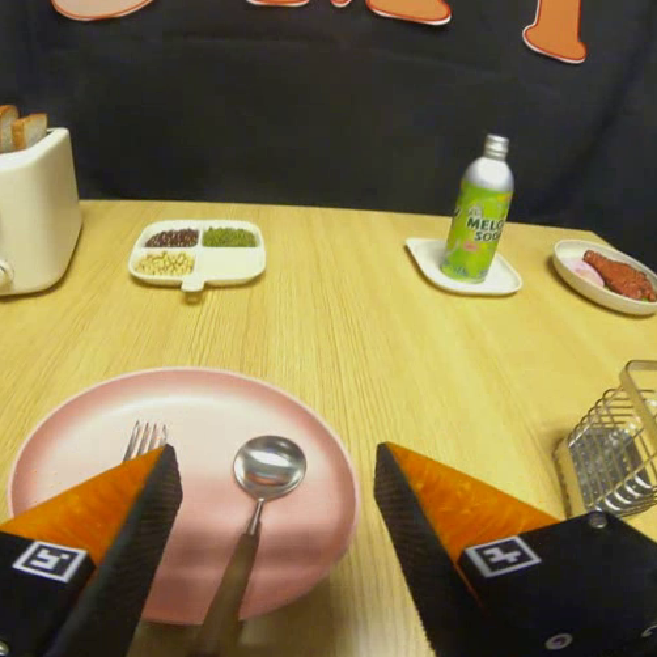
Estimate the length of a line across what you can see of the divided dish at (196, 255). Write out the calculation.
Real size ≈ 16.1 cm
Edges: (128, 258), (264, 253)
Apparent size = √((264 − 128)² + (258 − 253)²) = 136 px
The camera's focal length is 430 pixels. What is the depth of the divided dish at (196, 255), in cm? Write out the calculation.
Distance from the camera = focal length × real size / apparent size = 430 × 16.1 / 136 = 50.9 cm
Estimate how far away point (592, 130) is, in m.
0.663
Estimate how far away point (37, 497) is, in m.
0.196
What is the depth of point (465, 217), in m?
0.451
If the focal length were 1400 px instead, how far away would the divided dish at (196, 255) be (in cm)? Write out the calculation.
Distance from the camera = focal length × real size / apparent size = 1400 × 16.1 / 136 = 165.7 cm
